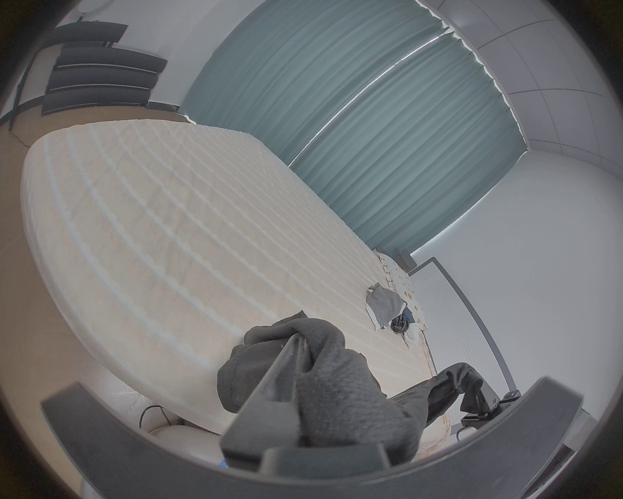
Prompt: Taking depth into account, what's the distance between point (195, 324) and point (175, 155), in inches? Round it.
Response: 20in

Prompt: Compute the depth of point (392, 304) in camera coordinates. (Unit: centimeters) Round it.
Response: 70cm

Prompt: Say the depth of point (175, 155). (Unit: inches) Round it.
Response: 15in

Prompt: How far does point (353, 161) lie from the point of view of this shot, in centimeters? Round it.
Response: 151cm

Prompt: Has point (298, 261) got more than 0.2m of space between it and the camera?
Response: Yes

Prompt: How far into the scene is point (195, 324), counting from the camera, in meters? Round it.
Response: 0.22m

